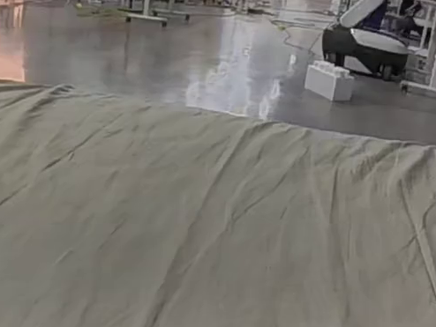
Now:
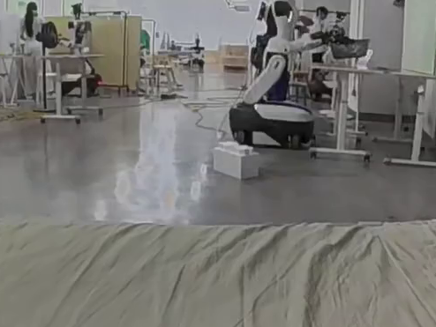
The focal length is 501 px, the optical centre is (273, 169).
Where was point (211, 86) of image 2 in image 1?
[295, 8]
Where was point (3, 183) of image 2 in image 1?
[80, 77]
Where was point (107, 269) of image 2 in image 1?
[253, 163]
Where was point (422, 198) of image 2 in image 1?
out of view
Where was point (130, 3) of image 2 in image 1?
out of view
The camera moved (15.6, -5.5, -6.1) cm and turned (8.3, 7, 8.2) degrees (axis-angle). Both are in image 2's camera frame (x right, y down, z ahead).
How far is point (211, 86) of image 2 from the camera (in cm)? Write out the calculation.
Same point in image 1: (295, 8)
Lens distortion: too large to triangulate
Estimated depth ≈ 704.4 cm
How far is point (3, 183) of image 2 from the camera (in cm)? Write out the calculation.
Same point in image 1: (80, 77)
Lens distortion: too large to triangulate
Estimated depth ≈ 302.2 cm
